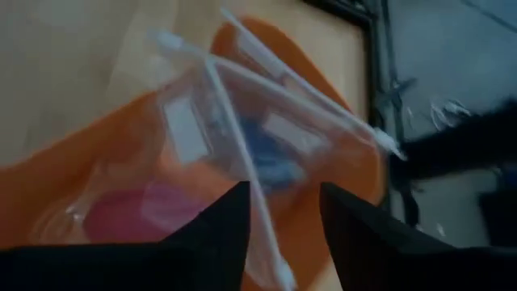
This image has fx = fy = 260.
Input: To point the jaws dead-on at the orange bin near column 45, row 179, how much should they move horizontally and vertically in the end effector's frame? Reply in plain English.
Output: It's 0.172 m left and 0.035 m down.
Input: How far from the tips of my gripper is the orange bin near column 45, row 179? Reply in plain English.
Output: Distance from the fingertips to the orange bin near column 45, row 179: 0.191 m.
